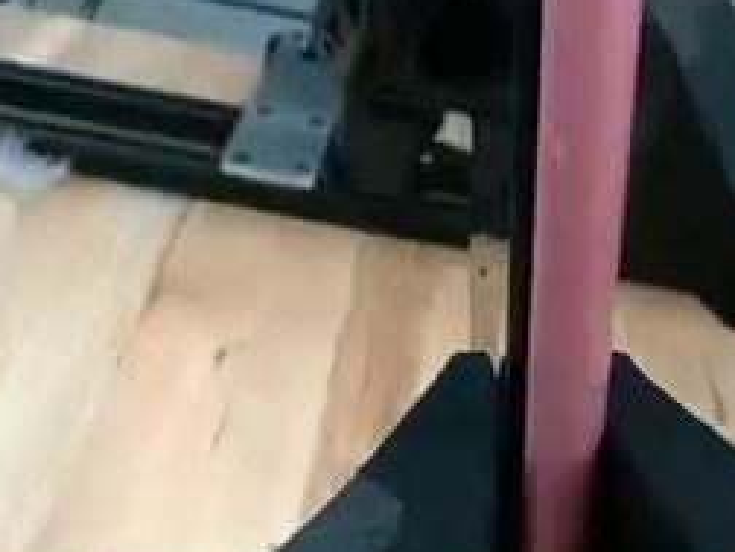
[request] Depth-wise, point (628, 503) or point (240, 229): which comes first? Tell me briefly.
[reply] Point (628, 503), it seems.
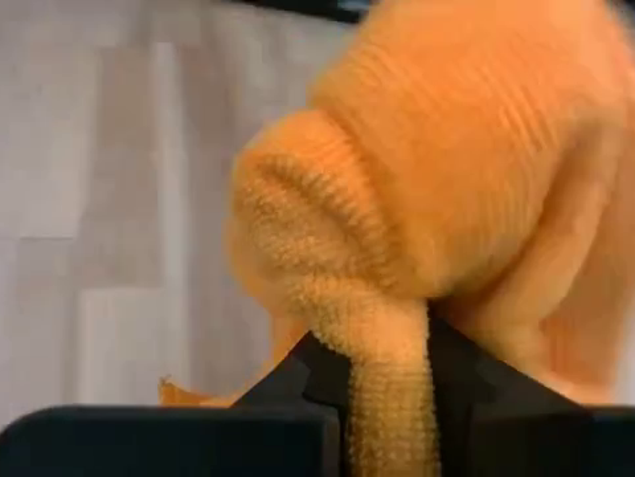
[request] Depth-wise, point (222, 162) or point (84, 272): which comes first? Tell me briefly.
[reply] Point (84, 272), it seems.
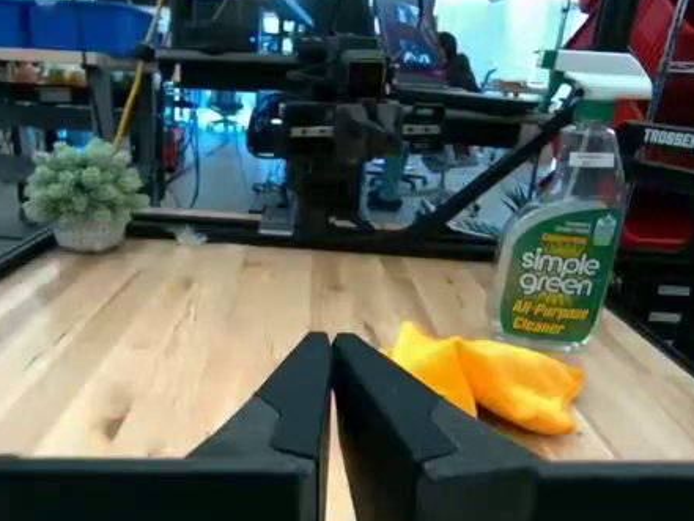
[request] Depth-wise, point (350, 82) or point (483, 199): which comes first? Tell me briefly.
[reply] Point (350, 82), it seems.
